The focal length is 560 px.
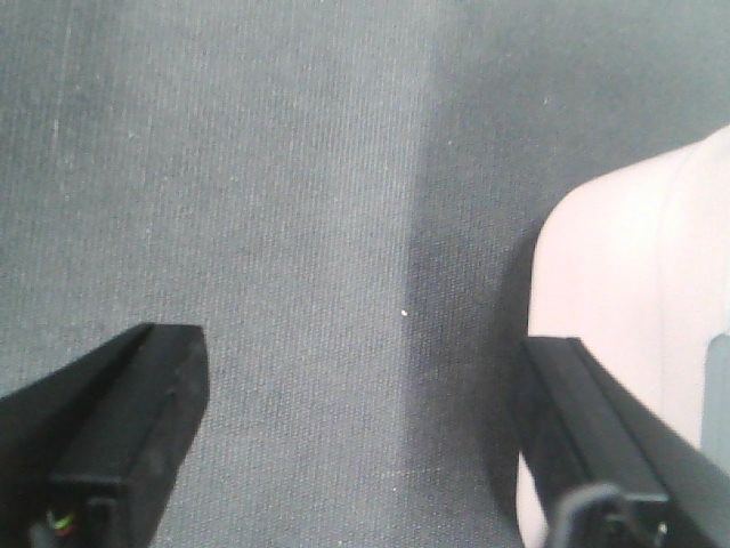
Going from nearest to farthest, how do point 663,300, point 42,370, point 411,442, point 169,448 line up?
point 169,448
point 663,300
point 42,370
point 411,442

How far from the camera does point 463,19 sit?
294 millimetres

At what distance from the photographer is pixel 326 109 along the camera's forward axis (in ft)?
0.882

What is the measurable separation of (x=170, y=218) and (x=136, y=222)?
1.4 centimetres

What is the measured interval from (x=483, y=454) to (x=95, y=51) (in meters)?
0.259

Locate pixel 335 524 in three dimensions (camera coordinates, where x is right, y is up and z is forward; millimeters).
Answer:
(-7, -129, 266)

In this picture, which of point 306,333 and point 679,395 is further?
point 306,333

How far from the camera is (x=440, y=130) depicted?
0.939 ft

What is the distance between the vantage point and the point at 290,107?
0.262 m

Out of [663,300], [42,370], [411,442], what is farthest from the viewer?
[411,442]

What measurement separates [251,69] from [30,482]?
0.221 metres

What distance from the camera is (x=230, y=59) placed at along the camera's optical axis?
259mm

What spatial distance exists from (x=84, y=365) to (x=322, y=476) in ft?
0.629

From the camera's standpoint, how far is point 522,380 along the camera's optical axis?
0.353 ft

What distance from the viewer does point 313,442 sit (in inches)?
10.40

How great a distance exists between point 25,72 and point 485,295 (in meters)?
0.232

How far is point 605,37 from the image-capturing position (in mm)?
320

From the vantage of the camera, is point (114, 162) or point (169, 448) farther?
point (114, 162)

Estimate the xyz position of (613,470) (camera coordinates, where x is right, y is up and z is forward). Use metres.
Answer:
(0.035, -0.030, 0.077)

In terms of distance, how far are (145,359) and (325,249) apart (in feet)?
0.555

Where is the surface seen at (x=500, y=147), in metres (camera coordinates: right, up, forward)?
(0.077, 0.053, 0.294)

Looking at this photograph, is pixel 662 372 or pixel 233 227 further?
pixel 233 227

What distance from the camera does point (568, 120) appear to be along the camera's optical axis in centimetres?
30.7
